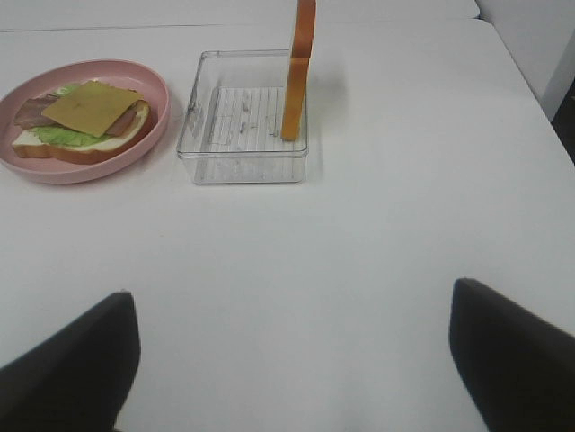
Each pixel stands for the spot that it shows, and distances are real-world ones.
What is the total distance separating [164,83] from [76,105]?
0.339 ft

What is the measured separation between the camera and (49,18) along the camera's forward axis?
2.386 feet

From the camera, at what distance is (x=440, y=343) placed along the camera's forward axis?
357 mm

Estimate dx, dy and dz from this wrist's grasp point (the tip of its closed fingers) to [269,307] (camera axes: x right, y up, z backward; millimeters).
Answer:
(-16, -60, -263)

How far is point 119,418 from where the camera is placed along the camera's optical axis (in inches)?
13.04

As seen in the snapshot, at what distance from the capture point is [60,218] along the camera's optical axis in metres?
0.46

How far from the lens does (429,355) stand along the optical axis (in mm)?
351

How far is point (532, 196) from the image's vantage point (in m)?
0.45

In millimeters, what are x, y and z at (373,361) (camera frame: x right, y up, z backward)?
(66, -125, -350)

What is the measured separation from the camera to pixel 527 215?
0.44m

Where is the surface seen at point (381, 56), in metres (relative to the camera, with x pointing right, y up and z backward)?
(0.130, 0.199, -0.625)

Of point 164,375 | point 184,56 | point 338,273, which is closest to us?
point 164,375

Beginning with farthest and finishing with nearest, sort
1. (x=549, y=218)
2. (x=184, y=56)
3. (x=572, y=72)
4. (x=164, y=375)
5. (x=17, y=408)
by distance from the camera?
(x=184, y=56) > (x=572, y=72) > (x=549, y=218) > (x=164, y=375) > (x=17, y=408)

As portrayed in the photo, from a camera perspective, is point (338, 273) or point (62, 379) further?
point (338, 273)

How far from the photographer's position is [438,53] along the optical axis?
24.54 inches

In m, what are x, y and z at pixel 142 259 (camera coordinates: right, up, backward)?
(-0.136, -0.056, -0.421)

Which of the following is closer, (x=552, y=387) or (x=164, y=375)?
(x=552, y=387)

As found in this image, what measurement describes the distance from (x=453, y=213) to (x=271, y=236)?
7.06 inches

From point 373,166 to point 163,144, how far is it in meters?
0.24

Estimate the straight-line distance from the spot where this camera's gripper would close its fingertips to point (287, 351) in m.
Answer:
0.25

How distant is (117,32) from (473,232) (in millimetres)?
583

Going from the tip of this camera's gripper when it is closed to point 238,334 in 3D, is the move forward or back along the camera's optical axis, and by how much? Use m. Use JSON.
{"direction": "forward", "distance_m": 0.248}

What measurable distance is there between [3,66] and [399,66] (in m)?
0.56

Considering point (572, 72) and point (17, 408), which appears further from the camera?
point (572, 72)

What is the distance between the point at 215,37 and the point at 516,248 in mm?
500

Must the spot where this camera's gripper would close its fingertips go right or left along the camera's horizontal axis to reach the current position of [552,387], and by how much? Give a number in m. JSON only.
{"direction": "right", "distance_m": 0.046}

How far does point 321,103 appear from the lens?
56.5 cm
